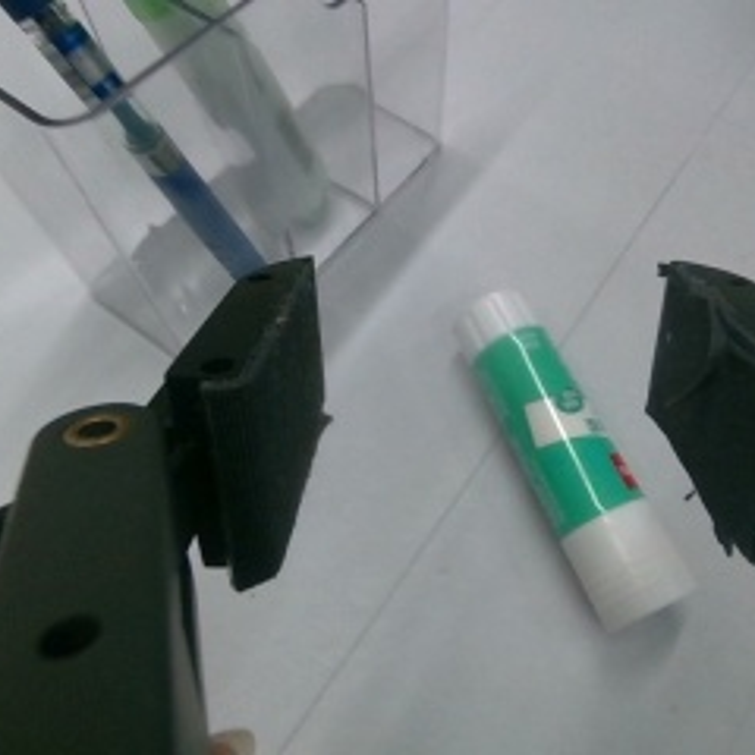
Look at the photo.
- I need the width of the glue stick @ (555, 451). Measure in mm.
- 24 mm
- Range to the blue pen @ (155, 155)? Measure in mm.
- 141 mm
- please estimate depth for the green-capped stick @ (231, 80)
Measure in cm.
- 14.6 cm
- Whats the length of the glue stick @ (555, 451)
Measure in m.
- 0.094 m
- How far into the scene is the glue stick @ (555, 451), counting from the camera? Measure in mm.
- 180 mm
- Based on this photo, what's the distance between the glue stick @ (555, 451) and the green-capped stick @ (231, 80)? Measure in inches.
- 4.6 in
